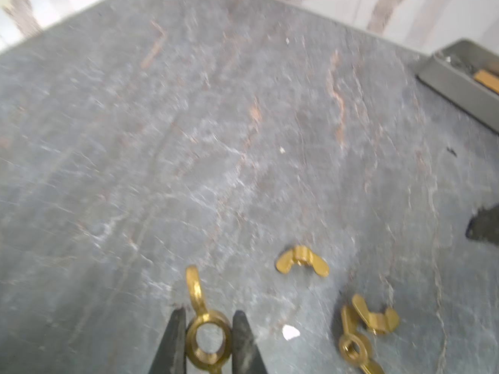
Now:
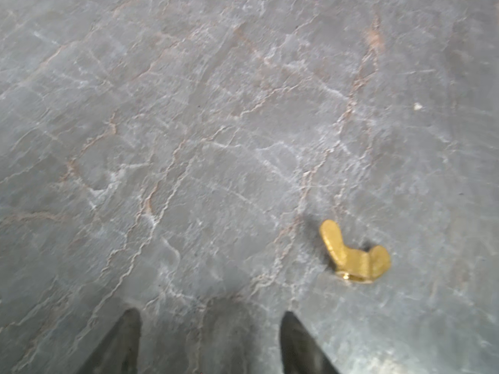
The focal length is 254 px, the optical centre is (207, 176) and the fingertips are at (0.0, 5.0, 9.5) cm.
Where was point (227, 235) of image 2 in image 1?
[178, 245]
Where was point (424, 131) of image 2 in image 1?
[286, 164]
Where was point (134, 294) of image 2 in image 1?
[129, 288]
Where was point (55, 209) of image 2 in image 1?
[75, 252]
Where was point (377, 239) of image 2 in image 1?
[262, 230]
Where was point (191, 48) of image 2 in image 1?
[145, 139]
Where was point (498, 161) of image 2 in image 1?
[327, 173]
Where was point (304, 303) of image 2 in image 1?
[225, 273]
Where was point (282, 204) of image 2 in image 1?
[208, 222]
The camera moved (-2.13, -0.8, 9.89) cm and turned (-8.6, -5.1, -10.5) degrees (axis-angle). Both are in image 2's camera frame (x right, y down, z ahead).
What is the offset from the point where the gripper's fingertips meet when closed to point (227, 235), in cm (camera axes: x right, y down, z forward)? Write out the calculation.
Match in image 1: (178, 245)
Lens distortion: small
Without the rotation = (178, 245) rotated by (8.6, 5.1, 10.5) degrees = (193, 201)
Shift in x = 193 - 227 = -34 px
Pixels from centre = 193 - 207 = -14 px
Depth = (focal length * move right - pixels from centre * move ahead) / shift = (254 * (-2.13) - (-14) * 9.89) / (-34) = (-541.02 - (-138.46)) / (-34) = -402.56 / (-34) = 11.8 cm
Right of the camera ~ 0.9 cm
Down from the camera ~ 2.6 cm
Offset = (right, down, depth) - fingertips = (0.9, 2.6, 11.8) - (0.0, 5.0, 9.5) = (0.9, -2.4, 2.3) cm
Is that point where the fingertips would close? no
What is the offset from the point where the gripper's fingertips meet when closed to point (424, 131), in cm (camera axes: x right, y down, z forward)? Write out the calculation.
Match in image 1: (286, 164)
Lens distortion: small
Without the rotation = (286, 164) rotated by (8.6, 5.1, 10.5) degrees = (317, 142)
Shift in x = 317 - 424 = -107 px
Pixels from centre = 317 - 207 = 110 px
Depth = (focal length * move right - pixels from centre * move ahead) / shift = (254 * (-2.13) - 110 * 9.89) / (-107) = (-541.02 - 1087.9) / (-107) = -1628.92 / (-107) = 15.2 cm
Right of the camera ~ 13.0 cm
Down from the camera ~ -2.5 cm
Offset = (right, down, depth) - fingertips = (13.0, -2.5, 15.2) - (0.0, 5.0, 9.5) = (13.0, -7.5, 5.7) cm
Is that point where the fingertips would close? no
